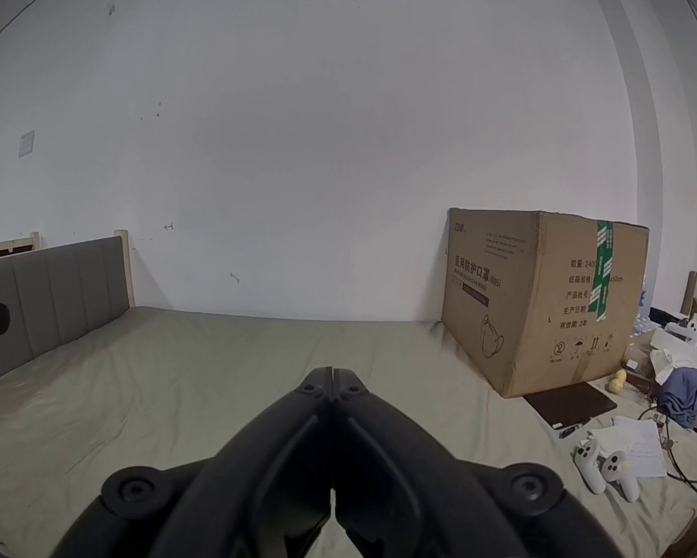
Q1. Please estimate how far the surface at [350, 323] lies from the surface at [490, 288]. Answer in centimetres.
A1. 59.8

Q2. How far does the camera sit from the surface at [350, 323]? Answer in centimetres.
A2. 120.3

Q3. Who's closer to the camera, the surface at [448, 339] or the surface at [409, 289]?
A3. surface at [448, 339]

